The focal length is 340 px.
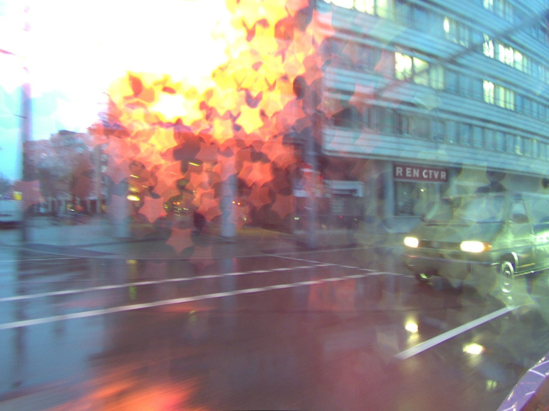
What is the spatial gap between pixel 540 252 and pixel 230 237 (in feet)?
42.1

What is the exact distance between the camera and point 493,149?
2455 centimetres

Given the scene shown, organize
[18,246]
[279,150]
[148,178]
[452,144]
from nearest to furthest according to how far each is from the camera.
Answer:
[18,246]
[279,150]
[452,144]
[148,178]

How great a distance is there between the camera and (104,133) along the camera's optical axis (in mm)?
15667

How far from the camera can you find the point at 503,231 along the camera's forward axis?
6.26 meters

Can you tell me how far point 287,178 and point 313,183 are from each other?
5687mm

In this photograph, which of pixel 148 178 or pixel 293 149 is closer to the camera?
pixel 293 149

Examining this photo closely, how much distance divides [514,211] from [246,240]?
10.9 m

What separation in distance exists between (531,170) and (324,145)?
807 inches

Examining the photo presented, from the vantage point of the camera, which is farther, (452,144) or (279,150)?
(452,144)

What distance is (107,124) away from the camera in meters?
15.2

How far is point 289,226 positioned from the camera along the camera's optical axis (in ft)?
66.1

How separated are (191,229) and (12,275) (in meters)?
13.0

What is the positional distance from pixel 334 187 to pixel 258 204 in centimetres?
580

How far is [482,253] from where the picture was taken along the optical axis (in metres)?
6.13

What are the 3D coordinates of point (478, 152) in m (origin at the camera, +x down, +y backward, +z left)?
(-3.51, -23.65, -13.93)

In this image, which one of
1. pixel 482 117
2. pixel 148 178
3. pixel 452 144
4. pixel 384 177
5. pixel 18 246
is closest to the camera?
pixel 18 246

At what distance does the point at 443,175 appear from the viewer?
23.7 m

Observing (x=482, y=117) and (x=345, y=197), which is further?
(x=482, y=117)

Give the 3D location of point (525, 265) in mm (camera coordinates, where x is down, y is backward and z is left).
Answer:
(1119, -6684, -4829)

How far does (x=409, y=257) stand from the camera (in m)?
7.17

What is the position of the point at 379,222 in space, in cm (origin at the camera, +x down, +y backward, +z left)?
(100, -2069, -630)

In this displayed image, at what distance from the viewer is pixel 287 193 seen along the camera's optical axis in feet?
66.6
